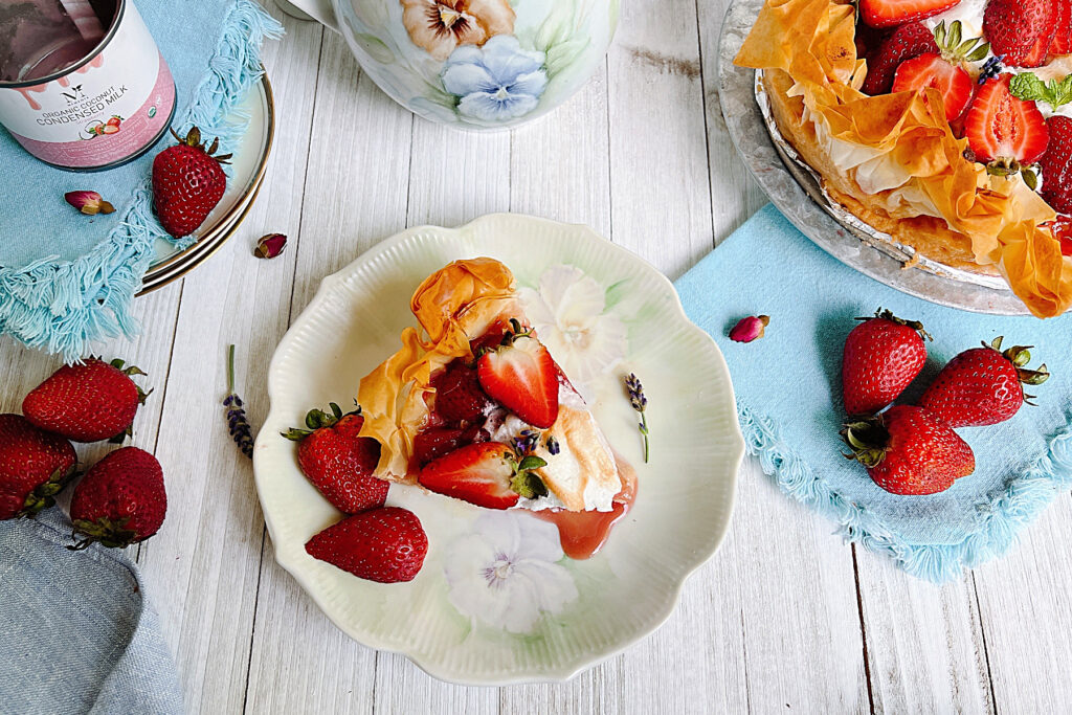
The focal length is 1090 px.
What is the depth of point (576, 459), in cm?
45.6
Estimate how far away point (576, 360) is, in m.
0.499
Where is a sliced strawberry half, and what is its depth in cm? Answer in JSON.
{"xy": [522, 377], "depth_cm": 44.4}
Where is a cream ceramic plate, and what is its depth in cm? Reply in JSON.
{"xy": [515, 553], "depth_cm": 47.5}
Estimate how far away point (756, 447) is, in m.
0.508
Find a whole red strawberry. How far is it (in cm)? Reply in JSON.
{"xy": [909, 450], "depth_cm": 48.1}
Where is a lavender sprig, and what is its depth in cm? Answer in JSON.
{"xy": [237, 410], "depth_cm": 50.2}
